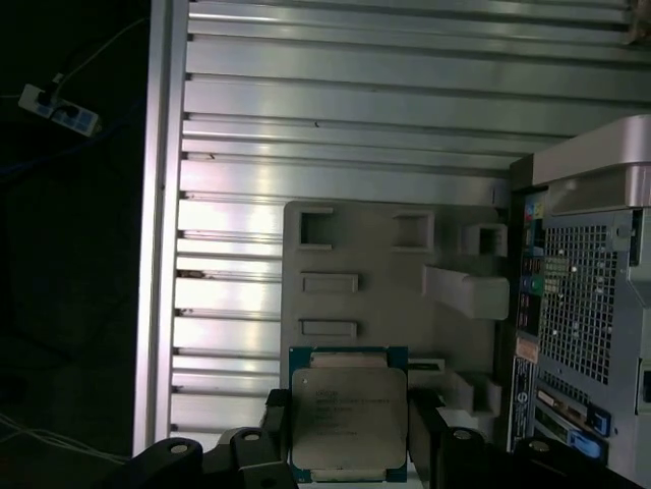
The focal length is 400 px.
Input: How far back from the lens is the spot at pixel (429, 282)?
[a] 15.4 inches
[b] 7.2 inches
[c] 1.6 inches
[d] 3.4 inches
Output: a
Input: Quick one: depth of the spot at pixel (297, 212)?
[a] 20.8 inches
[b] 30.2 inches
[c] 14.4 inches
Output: c
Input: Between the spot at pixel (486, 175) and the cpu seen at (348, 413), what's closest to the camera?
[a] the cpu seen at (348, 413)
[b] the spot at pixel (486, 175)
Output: a
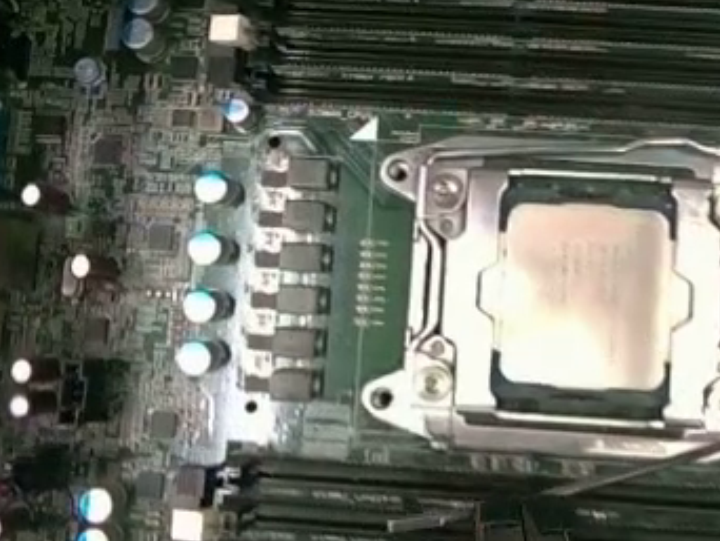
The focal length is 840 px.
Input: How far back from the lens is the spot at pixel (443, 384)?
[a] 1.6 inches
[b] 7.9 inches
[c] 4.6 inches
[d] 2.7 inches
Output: b
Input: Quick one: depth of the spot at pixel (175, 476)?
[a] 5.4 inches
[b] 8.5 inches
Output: b
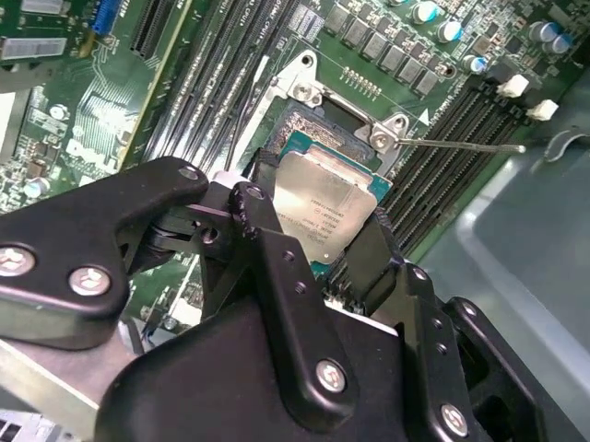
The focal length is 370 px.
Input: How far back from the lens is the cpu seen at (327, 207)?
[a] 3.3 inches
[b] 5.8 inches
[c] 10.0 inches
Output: b
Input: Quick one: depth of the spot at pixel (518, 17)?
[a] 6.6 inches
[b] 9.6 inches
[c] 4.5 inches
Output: a
